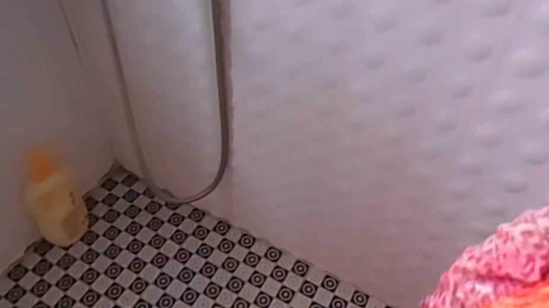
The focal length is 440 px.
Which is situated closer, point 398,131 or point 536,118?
point 536,118

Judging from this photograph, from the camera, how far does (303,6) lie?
57.1cm

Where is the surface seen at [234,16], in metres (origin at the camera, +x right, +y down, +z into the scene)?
(-0.057, -0.196, 0.629)

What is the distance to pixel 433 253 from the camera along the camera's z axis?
2.577 ft

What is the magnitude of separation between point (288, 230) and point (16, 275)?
23.51 inches

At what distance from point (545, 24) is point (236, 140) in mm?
524

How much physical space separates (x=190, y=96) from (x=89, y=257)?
45.5 cm

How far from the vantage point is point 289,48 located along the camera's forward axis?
0.63m

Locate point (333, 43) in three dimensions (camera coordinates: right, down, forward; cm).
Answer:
(7.9, -14.8, 59.3)

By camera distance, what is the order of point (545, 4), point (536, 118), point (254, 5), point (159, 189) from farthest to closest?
1. point (159, 189)
2. point (254, 5)
3. point (536, 118)
4. point (545, 4)

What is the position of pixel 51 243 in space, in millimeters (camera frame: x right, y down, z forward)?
(-504, 202, 1001)

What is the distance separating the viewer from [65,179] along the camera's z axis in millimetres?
904

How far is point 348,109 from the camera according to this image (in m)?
0.66

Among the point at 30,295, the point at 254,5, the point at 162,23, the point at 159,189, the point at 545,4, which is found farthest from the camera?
the point at 159,189

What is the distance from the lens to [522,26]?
46.7 cm

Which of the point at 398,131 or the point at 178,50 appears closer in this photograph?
the point at 398,131

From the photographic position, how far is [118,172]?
111.8cm

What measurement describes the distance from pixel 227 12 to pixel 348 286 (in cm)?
63.1

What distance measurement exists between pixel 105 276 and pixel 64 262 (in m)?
0.10

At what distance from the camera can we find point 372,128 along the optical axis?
660mm

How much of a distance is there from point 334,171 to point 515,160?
0.28 m

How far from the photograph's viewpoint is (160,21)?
28.07 inches
